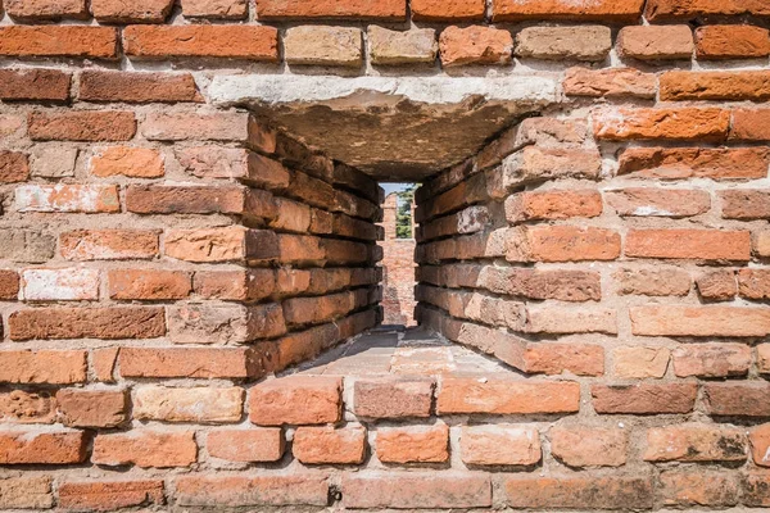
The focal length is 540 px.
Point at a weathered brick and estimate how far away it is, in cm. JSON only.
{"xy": [87, 323], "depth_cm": 90.4}
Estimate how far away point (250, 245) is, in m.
0.926
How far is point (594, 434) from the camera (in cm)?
91.1
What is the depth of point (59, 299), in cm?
90.5
